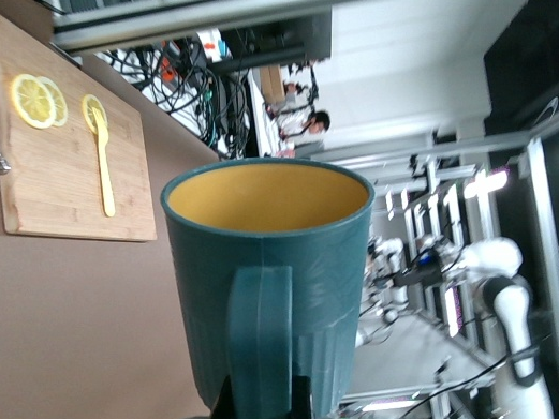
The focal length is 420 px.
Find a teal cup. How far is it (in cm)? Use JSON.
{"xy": [264, 318], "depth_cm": 11.8}
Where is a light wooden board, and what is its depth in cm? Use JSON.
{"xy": [52, 189], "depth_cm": 49.5}
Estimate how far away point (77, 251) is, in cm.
54.9
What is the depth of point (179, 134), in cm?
101.7
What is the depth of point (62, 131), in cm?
52.9
